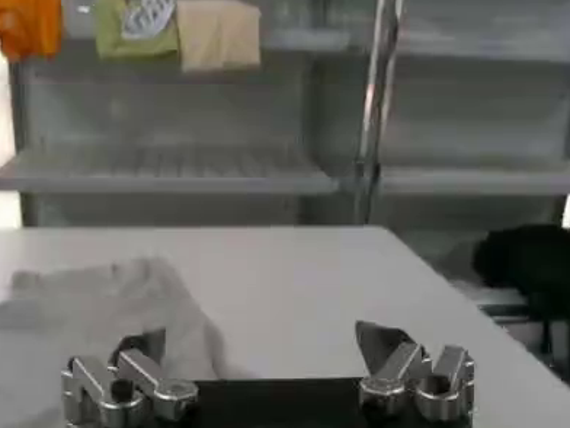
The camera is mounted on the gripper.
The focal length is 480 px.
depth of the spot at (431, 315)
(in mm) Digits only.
521
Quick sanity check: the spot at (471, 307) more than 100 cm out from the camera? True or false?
false
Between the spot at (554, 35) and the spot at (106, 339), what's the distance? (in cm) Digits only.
184.0
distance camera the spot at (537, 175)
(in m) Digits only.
1.537
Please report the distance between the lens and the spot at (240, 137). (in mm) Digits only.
1605
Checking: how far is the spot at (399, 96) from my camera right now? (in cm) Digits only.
165.6
